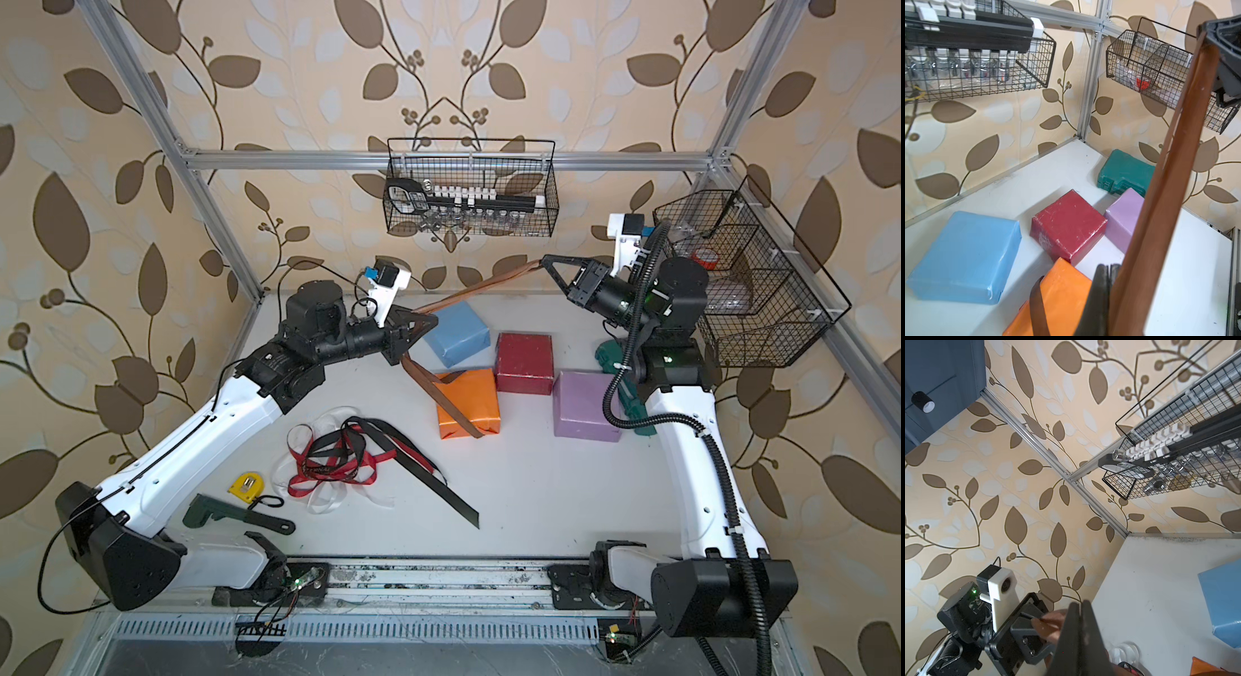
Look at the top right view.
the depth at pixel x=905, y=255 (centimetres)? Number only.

45.9

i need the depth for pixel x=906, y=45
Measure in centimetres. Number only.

24.6

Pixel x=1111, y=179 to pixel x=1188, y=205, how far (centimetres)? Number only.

36.0

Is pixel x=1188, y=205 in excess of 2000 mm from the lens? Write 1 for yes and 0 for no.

0

